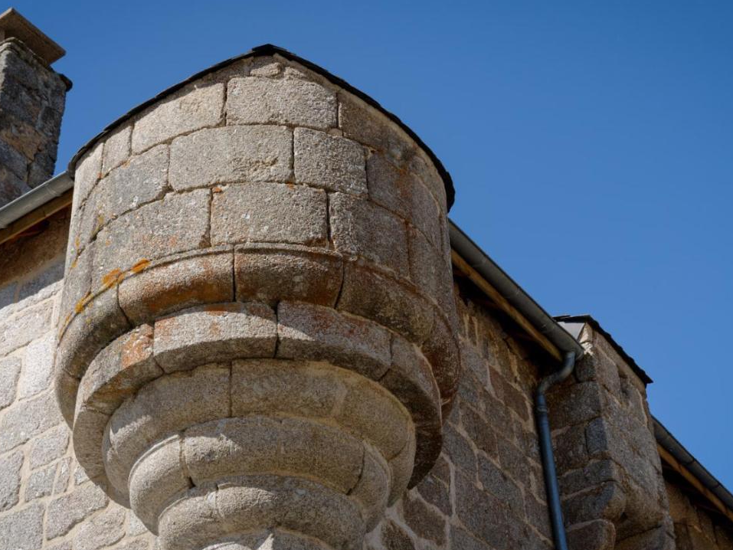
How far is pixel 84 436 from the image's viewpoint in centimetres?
387

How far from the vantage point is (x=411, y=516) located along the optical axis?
15.1 feet

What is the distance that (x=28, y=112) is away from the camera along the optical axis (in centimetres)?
761

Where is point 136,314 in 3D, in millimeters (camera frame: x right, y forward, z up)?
(-668, 3675, -115)

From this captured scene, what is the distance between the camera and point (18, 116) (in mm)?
7522

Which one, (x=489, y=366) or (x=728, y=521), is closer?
(x=489, y=366)

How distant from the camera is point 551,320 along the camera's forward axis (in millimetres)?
5875

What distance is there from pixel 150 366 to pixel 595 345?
305 cm

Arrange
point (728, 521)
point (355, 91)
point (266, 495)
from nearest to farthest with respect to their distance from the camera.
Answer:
point (266, 495)
point (355, 91)
point (728, 521)

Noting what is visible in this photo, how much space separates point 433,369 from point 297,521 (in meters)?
0.71

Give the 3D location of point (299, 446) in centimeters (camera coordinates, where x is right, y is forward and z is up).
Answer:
(-19, 356, -49)

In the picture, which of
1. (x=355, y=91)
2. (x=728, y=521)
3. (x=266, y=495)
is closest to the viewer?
(x=266, y=495)

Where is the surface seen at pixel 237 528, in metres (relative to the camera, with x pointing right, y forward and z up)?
(-0.36, 3.54, -0.71)

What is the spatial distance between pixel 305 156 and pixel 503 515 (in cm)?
207

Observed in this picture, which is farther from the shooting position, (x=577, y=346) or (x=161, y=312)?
(x=577, y=346)

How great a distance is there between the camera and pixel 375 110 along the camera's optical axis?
4.25m

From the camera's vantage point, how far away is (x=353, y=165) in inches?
157

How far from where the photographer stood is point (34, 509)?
4.59 metres

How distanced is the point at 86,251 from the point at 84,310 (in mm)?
247

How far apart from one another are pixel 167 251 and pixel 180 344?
295 mm

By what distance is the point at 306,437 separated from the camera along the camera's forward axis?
11.8 feet

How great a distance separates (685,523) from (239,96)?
14.0 ft

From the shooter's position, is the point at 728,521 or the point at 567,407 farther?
the point at 728,521
